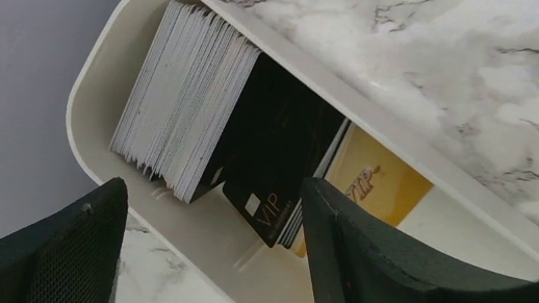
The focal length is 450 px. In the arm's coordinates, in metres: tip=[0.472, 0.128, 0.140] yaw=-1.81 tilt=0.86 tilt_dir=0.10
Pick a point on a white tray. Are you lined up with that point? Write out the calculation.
White tray: at (224, 248)
Going straight down, the gripper lands at: (286, 153)
Error right in the image ≈ -0.025 m
Error up in the image ≈ -0.046 m
Image right, in the arm's axes = (cos(yaw), sin(yaw)) = (cos(-1.81), sin(-1.81)) = (-0.237, -0.972)
Image up, in the arm's axes = (-sin(yaw), cos(yaw)) = (0.972, -0.237)
Move = error right * image right + error up * image up = -0.025 * (-0.237, -0.972) + (-0.046) * (0.972, -0.237) = (-0.039, 0.035) m
Target = tip + move = (0.472, 0.128) + (-0.039, 0.035) = (0.433, 0.163) m
Distance to move = sqrt((-0.039)^2 + 0.035^2) = 0.052 m
Lined up (within 0.02 m)? 0.052 >= 0.02, so no
